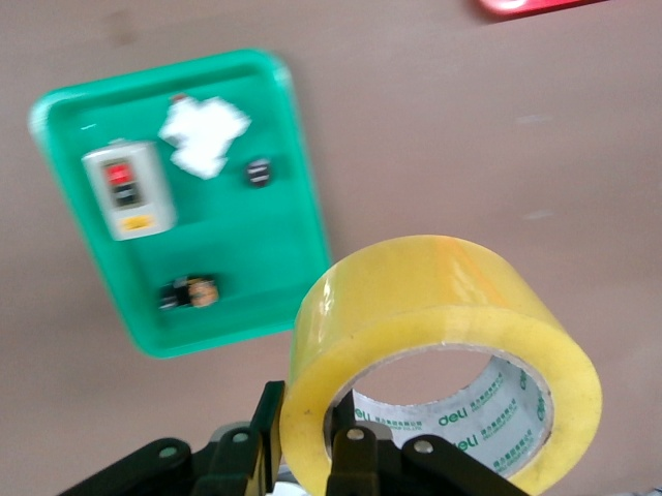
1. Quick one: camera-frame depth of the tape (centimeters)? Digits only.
12.1
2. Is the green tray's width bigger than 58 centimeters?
No
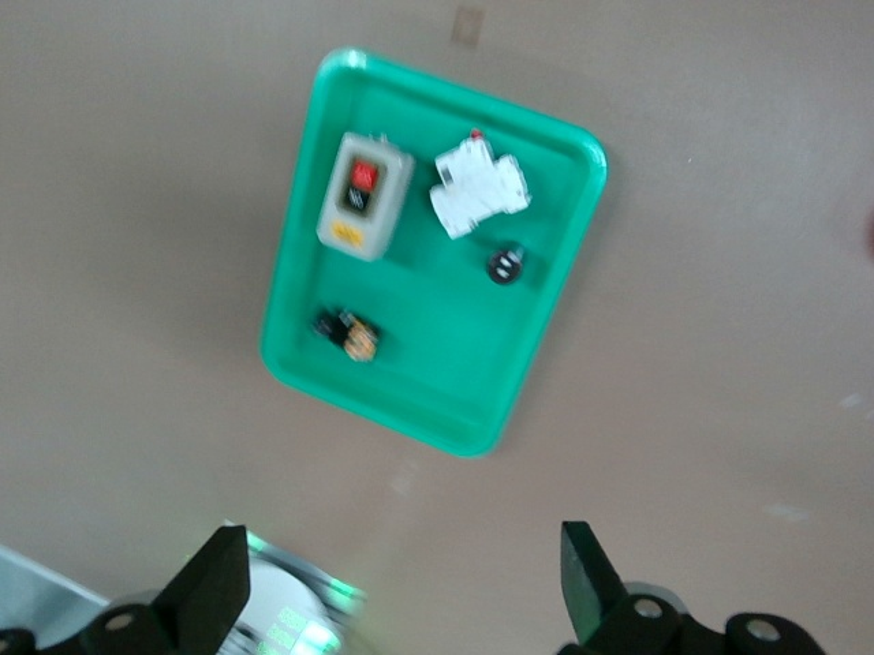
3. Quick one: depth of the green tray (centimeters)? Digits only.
52.7
